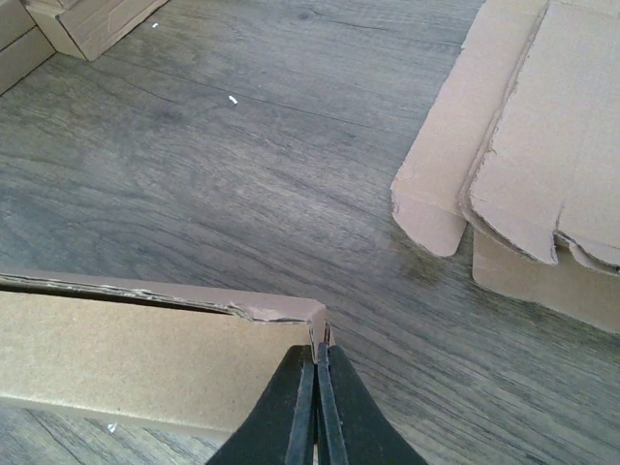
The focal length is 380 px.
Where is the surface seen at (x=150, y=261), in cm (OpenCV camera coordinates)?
(-11.5, 2.1, 27.6)

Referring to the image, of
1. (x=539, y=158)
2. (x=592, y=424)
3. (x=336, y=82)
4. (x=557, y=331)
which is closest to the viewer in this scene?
(x=592, y=424)

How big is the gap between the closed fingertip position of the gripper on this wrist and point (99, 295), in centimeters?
7.2

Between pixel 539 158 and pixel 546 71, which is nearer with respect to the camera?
pixel 539 158

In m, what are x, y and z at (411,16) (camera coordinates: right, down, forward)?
(0.109, -0.227, 0.395)

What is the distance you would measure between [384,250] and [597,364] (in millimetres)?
135

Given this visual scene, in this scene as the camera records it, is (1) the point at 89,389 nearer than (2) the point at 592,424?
Yes

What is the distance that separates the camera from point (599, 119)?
0.285 m

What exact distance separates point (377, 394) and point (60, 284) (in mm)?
168

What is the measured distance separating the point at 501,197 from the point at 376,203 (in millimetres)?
84

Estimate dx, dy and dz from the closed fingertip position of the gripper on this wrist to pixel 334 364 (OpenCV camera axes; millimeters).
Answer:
(4, -6, -14)

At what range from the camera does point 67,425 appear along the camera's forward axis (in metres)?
0.223

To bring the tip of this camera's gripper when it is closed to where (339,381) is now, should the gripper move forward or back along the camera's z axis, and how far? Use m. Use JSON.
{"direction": "back", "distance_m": 0.022}

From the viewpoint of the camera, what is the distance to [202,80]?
0.378 metres

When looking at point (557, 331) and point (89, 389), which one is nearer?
point (89, 389)

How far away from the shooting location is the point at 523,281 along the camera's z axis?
22.2cm

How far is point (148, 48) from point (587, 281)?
0.460 m

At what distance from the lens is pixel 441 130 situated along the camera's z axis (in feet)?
0.996

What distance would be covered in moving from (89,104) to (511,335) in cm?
42.3

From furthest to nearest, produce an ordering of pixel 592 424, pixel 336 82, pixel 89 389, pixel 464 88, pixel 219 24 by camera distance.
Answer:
pixel 219 24, pixel 336 82, pixel 464 88, pixel 592 424, pixel 89 389

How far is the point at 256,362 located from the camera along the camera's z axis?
0.098 m

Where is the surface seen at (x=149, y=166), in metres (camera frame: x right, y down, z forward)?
(-0.137, -0.057, 0.325)

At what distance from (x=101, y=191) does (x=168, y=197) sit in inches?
2.46

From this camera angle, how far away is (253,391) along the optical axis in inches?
3.72

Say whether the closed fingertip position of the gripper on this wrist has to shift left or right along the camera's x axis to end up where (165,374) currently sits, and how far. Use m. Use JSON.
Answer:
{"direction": "left", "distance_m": 0.040}

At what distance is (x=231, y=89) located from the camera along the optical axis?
366mm

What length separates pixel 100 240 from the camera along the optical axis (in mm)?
290
